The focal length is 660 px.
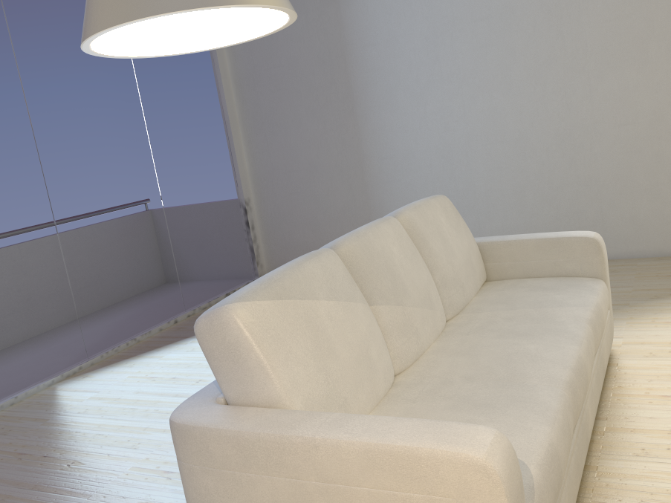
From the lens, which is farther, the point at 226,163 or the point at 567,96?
the point at 226,163

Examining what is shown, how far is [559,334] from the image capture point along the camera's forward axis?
2.38m

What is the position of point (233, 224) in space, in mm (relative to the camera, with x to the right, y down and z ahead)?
(-898, -243, 5813)

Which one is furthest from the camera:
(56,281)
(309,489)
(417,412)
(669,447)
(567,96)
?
(567,96)

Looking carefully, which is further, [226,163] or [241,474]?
[226,163]

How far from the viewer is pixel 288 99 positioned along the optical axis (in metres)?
5.63

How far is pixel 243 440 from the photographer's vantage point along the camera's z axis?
5.17 ft

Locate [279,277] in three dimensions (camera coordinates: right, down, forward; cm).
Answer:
(-16, 7, 189)

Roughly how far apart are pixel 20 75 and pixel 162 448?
2519 millimetres

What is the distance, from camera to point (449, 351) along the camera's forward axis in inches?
93.7

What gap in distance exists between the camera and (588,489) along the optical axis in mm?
2078

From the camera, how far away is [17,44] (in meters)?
4.00

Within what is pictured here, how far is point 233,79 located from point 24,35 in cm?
206

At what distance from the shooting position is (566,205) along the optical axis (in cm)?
481

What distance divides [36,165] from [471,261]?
8.98 feet

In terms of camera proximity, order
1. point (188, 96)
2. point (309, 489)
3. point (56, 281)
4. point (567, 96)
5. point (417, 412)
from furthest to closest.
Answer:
point (188, 96)
point (567, 96)
point (56, 281)
point (417, 412)
point (309, 489)

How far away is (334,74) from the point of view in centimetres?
539

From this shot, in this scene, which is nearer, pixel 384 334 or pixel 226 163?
pixel 384 334

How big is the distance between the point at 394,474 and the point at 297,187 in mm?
4545

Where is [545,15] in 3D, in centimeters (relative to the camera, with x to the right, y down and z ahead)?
(146, -165, 458)

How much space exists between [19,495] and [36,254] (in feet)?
5.77

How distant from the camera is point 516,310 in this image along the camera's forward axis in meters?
2.72

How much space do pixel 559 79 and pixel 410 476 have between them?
3933mm
